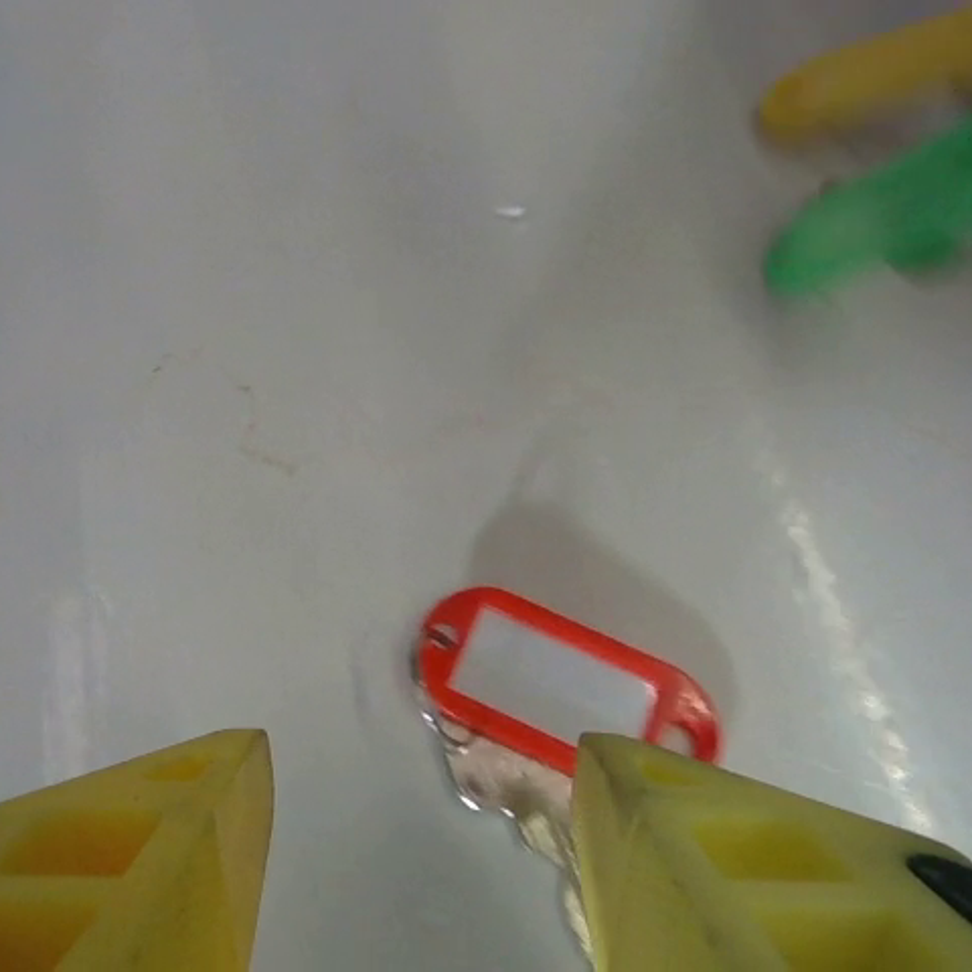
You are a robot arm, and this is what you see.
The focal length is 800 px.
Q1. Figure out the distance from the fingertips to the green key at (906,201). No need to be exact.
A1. The gap is 126 millimetres.

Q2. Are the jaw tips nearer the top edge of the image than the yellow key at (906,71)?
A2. No.

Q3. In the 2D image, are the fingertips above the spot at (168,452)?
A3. No.

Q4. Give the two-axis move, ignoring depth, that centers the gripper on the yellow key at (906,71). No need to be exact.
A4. 100 millimetres right and 76 millimetres up, roughly.

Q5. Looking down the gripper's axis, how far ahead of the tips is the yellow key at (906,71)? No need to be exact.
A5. 118 millimetres or so.

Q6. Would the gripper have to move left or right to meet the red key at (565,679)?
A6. My answer: right.

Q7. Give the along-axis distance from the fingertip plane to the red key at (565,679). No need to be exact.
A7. I'd say 26 millimetres.

